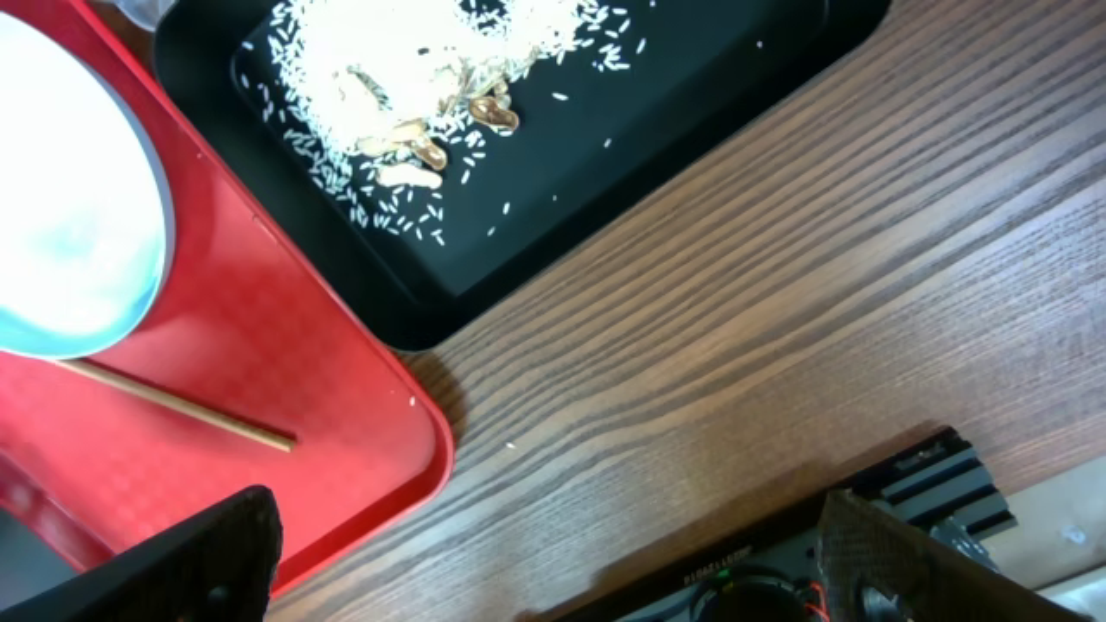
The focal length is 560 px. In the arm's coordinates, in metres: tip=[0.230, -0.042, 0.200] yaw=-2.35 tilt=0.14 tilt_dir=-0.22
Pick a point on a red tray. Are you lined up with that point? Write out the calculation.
Red tray: pixel (251, 344)
Where the gripper would land: (579, 251)
Error right in the picture ≈ -0.193 m
Error up in the picture ≈ -0.060 m
Picture right, in the arm's axes = (cos(yaw), sin(yaw)) = (cos(-2.35), sin(-2.35)) = (-0.703, -0.711)
Picture up, in the arm's axes = (-sin(yaw), cos(yaw)) = (0.711, -0.703)
Move = error right * picture right + error up * picture up = -0.193 * (-0.703, -0.711) + (-0.060) * (0.711, -0.703) = (0.093, 0.179) m
Target = tip + move = (0.230, -0.042) + (0.093, 0.179) = (0.323, 0.137) m
Length of the move = sqrt(0.093^2 + 0.179^2) = 0.202 m
Lined up (within 0.02 m)? 0.202 >= 0.02, so no
